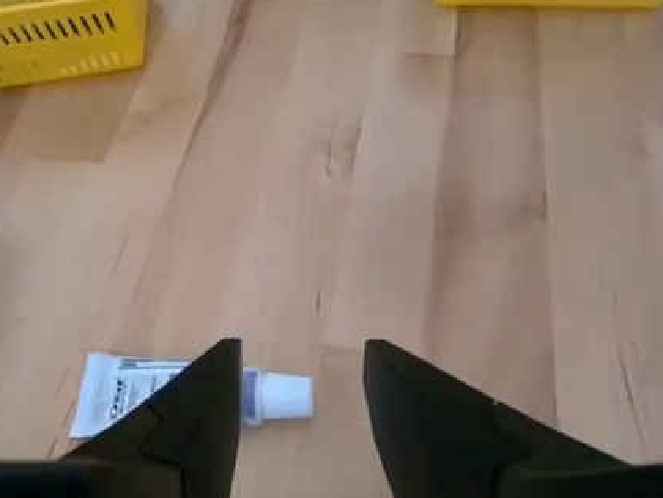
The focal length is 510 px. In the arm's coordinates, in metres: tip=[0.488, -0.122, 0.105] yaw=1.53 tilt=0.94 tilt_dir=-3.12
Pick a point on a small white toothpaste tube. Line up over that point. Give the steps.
Small white toothpaste tube: pixel (123, 377)
Where the gripper would land: (310, 475)
Offset right in the picture ~ -0.075 m
Offset up in the picture ~ 0.037 m
Picture right, in the arm's axes = (cos(yaw), sin(yaw)) = (cos(1.53), sin(1.53)) = (0.041, 0.999)
Picture up, in the arm's axes = (-sin(yaw), cos(yaw)) = (-0.999, 0.041)
Move = offset right * picture right + offset up * picture up = -0.075 * (0.041, 0.999) + 0.037 * (-0.999, 0.041) = (-0.040, -0.073) m
Target = tip + move = (0.488, -0.122) + (-0.040, -0.073) = (0.448, -0.195) m
Length of the move = sqrt((-0.040)**2 + (-0.073)**2) = 0.083 m
Lined up already (within 0.02 m)? 0.083 >= 0.02, so no
